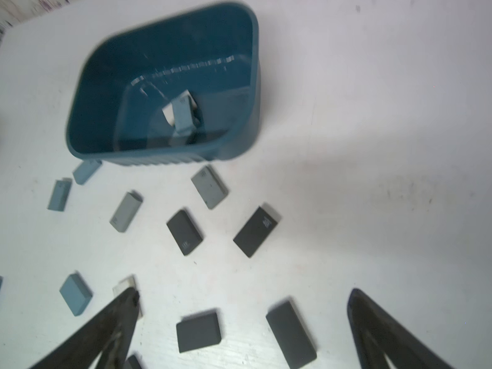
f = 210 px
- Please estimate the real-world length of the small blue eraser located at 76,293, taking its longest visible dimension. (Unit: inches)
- 1.8 inches or so.
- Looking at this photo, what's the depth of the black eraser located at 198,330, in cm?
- About 21.4 centimetres.
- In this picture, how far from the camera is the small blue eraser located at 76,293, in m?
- The camera is 0.270 metres from the small blue eraser located at 76,293.
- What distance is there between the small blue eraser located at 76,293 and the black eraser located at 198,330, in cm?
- Best guess: 17.8 centimetres.
